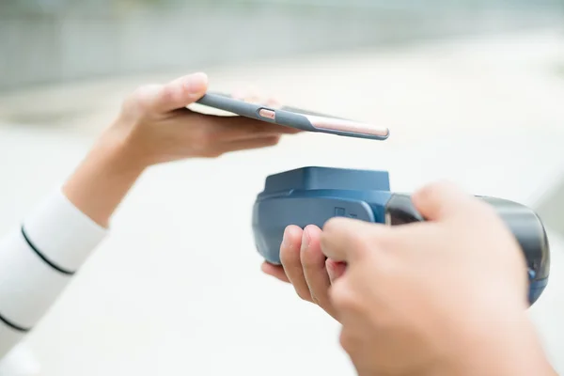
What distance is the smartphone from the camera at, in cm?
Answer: 63.6 cm
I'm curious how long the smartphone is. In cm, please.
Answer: 14.5 cm
